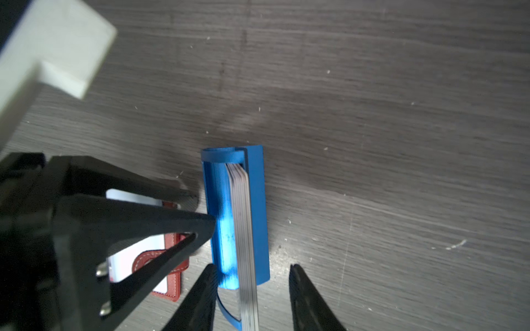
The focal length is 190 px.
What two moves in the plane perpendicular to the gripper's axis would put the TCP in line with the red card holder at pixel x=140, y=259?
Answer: Left by 8.1cm; down by 2.8cm.
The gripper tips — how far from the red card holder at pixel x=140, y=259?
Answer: 9.1cm.
